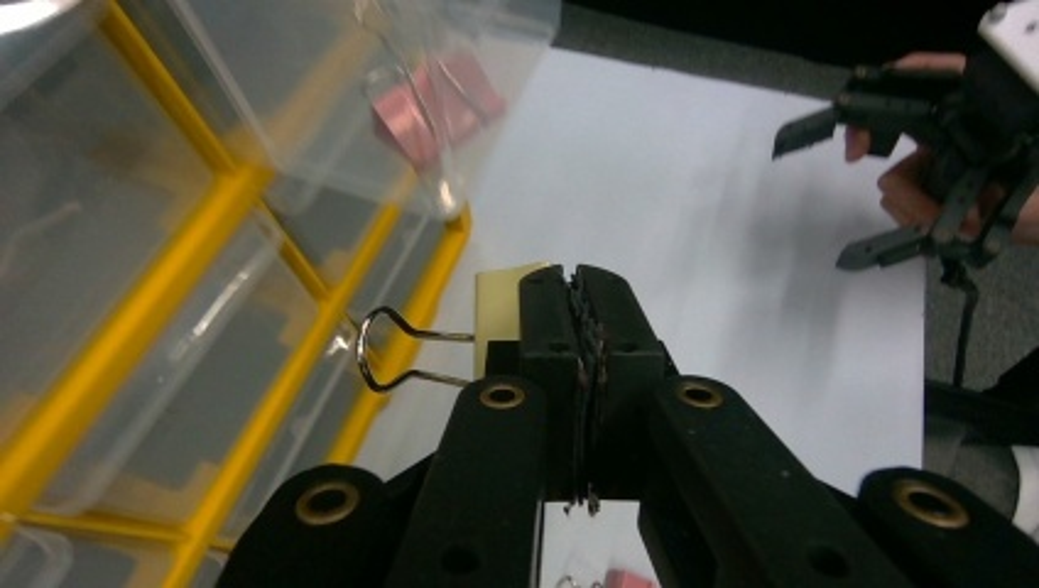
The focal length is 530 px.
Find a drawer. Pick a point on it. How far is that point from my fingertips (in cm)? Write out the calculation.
Where the fingertips would meet: at (564, 329), depth ≈ 11.4 cm
Drawer: at (145, 395), depth ≈ 17.5 cm
Forward = object depth − fingertip depth = 17.5 − 11.4 = 6.1 cm
Right of the fingertips ≈ -13.4 cm
Down from the fingertips ≈ 2.6 cm
Distance = √(forward² + right² + down²) = √(6.1² + (-13.4)² + 2.6²) = 15.0 cm
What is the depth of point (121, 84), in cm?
14.7
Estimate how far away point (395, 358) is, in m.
0.36
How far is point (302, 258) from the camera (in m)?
0.24
